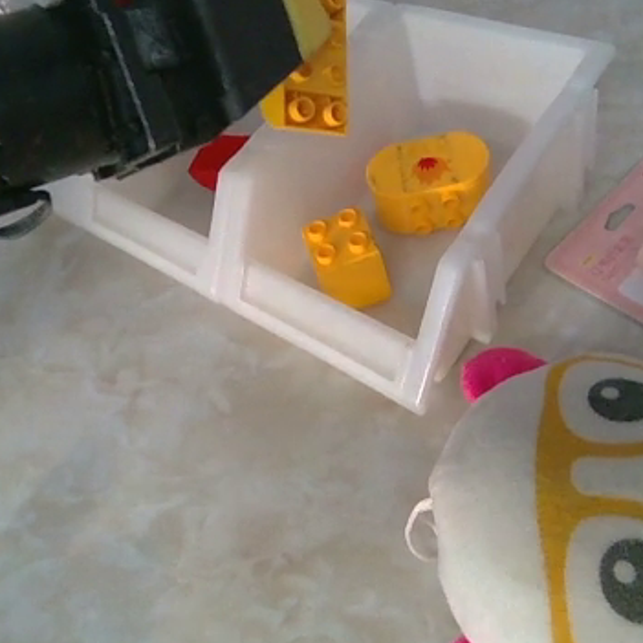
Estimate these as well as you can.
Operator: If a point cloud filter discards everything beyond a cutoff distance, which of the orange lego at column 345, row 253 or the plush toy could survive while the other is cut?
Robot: The plush toy.
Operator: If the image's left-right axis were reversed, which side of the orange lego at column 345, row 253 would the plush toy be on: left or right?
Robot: Left.
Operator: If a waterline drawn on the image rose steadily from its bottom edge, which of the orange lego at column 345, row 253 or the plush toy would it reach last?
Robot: The orange lego.
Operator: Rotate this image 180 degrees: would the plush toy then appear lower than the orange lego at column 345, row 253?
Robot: No.
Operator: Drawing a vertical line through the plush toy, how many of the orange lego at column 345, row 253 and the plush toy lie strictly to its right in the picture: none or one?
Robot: None.
